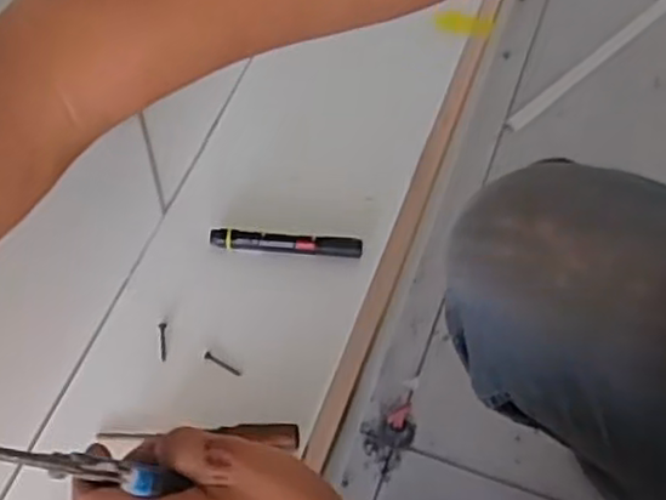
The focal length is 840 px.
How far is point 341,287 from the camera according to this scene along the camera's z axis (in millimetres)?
714

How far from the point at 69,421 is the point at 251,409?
5.61 inches

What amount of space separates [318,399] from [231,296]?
0.119 meters

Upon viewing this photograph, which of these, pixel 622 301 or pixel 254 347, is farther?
pixel 254 347

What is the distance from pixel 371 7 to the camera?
365 millimetres

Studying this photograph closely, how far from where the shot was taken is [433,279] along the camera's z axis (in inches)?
36.48

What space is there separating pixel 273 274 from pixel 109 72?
1.422 feet

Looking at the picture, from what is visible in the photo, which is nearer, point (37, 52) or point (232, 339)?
point (37, 52)

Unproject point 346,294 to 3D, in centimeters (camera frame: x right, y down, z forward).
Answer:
(1.0, 3.8, 71.0)

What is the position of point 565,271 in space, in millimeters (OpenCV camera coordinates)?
(136, 13, 511)

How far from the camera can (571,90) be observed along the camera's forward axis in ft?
3.354

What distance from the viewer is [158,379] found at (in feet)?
2.174

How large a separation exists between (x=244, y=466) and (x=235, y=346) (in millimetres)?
346

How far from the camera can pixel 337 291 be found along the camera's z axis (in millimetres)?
712

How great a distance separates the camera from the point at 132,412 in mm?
644

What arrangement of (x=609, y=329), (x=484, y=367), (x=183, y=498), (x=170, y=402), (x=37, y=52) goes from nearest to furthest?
1. (x=37, y=52)
2. (x=183, y=498)
3. (x=609, y=329)
4. (x=484, y=367)
5. (x=170, y=402)

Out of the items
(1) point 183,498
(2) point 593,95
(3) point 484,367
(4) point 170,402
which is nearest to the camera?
(1) point 183,498

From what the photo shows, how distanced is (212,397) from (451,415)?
0.962ft

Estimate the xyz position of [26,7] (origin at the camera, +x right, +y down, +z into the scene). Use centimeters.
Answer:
(-11.1, -8.7, 29.9)

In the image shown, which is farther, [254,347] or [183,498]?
[254,347]

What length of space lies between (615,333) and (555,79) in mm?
590

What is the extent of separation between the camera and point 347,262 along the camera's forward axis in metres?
0.722

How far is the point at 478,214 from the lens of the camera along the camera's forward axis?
53.7 cm
